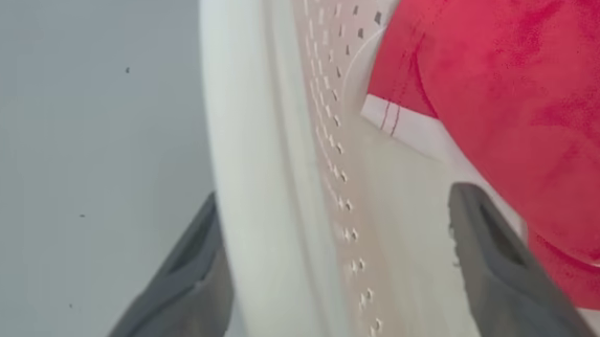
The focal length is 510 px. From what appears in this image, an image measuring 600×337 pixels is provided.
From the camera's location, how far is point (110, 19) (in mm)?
268

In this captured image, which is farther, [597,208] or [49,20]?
[49,20]

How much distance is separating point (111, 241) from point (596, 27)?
240 millimetres

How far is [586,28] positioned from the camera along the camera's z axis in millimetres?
211

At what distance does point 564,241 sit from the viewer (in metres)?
0.209

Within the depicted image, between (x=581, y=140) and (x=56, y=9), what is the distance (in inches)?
10.16

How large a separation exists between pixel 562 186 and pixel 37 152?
0.244 meters

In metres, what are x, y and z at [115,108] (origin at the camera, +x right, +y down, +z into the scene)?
(-0.088, -0.029, 0.261)

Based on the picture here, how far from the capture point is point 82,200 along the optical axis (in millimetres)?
256

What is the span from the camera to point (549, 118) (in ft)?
0.700

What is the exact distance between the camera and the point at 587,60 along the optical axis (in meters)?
0.210

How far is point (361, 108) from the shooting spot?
0.231 m

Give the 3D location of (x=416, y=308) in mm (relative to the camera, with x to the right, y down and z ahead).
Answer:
(49, 59, 212)

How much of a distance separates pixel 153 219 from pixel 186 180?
0.024 meters

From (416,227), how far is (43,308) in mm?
175

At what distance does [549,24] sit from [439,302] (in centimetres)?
13.2

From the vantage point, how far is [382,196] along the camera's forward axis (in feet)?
0.743

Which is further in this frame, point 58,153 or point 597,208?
point 58,153

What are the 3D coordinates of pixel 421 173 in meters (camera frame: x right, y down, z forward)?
(0.057, 0.002, 0.235)

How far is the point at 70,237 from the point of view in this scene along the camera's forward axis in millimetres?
254
